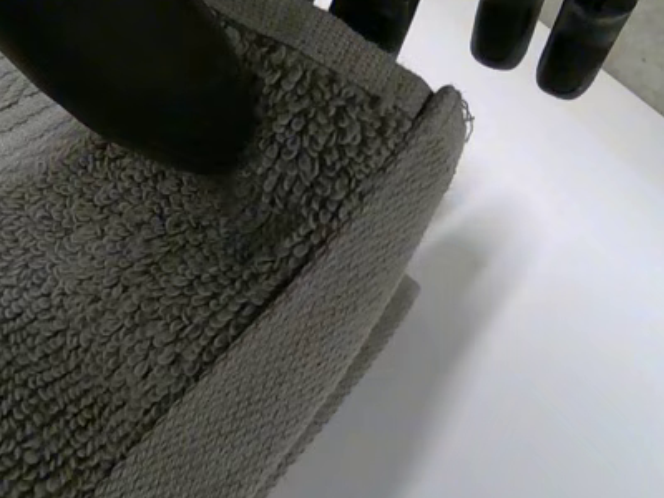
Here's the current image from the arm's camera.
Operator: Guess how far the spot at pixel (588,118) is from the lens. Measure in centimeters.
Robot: Depth: 45.3 centimeters.
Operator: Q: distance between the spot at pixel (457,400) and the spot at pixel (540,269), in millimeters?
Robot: Best guess: 102 millimeters.
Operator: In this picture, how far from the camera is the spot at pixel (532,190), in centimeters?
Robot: It's 38.9 centimeters away.
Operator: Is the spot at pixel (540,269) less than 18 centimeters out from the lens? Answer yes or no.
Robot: No
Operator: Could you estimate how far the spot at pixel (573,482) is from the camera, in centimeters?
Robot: Roughly 29.0 centimeters from the viewpoint.
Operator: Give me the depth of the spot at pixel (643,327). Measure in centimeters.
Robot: That's 35.9 centimeters.
